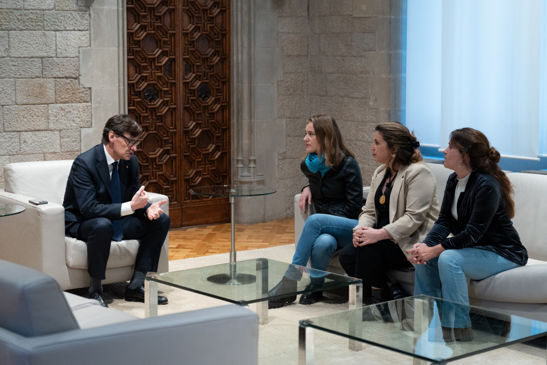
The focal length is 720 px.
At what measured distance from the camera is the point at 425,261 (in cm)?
369

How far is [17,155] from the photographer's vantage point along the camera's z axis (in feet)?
18.7

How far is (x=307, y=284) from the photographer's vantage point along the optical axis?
346 centimetres

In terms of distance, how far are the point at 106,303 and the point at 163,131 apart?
8.63 feet

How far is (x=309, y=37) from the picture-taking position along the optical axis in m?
7.33

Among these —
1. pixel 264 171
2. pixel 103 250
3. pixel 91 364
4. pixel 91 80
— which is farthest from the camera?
pixel 264 171

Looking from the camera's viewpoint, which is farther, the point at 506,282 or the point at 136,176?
the point at 136,176

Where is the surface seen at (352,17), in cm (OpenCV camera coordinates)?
(75, -157, 684)

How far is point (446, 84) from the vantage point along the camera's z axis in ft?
20.0

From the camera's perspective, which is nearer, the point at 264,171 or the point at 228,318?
the point at 228,318

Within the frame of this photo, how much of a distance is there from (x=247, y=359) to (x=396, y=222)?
1.85m

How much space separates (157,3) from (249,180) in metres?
1.86

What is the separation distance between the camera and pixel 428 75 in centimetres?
637

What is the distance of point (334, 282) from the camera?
3.47 m

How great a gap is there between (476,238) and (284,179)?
3.90 meters

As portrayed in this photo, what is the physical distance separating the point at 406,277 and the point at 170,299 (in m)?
1.46

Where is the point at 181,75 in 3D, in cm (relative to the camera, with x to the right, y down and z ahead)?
(-85, -99, 666)

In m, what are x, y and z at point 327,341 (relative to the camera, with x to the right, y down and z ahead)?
(0.28, 0.81, 3.64)

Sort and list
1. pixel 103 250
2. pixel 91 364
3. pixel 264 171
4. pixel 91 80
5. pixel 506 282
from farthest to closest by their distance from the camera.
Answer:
pixel 264 171 > pixel 91 80 > pixel 103 250 > pixel 506 282 > pixel 91 364

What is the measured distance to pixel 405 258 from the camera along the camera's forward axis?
13.2 feet

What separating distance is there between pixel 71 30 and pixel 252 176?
86.2 inches

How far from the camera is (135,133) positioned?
14.3 ft

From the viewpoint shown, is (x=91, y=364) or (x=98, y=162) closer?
(x=91, y=364)
